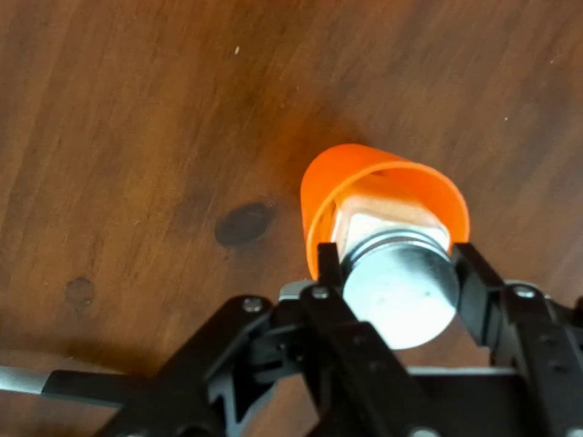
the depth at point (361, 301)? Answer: 6.2 in
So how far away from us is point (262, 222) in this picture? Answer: 11.0 in
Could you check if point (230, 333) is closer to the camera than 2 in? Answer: No
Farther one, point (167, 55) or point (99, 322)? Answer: Point (99, 322)
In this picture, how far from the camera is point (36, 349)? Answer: 11.5 in
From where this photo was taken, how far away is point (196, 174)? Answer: 10.3 in
